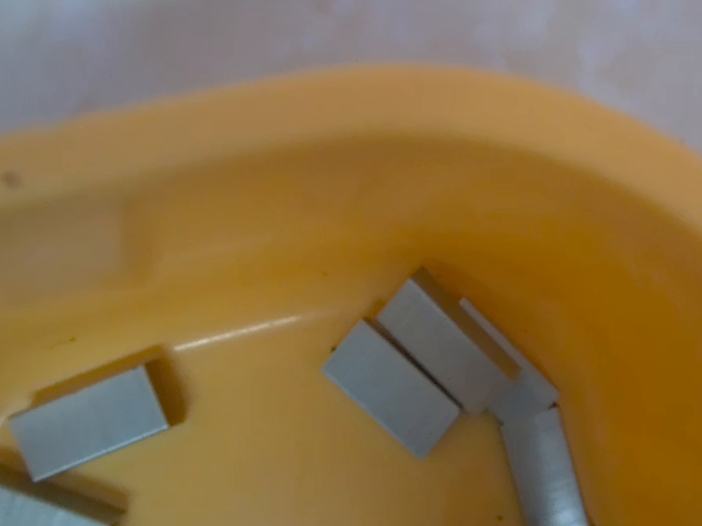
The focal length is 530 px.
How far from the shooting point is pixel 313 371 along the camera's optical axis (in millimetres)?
110

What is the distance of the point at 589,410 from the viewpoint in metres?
0.096

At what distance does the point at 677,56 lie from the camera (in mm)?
103

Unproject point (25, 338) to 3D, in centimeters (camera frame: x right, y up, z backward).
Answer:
(-5.4, -1.3, -10.8)

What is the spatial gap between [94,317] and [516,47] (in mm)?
94

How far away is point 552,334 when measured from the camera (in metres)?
0.097

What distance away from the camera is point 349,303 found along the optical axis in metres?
0.109

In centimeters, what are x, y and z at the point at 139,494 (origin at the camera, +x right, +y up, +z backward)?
(-4.0, -4.4, -11.5)

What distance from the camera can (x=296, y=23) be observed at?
0.118 meters

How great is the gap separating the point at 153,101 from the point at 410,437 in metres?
0.080

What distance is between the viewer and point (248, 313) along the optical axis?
0.113 meters

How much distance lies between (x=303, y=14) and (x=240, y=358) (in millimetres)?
65

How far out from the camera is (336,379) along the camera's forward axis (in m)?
0.104

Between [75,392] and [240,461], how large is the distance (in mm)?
31

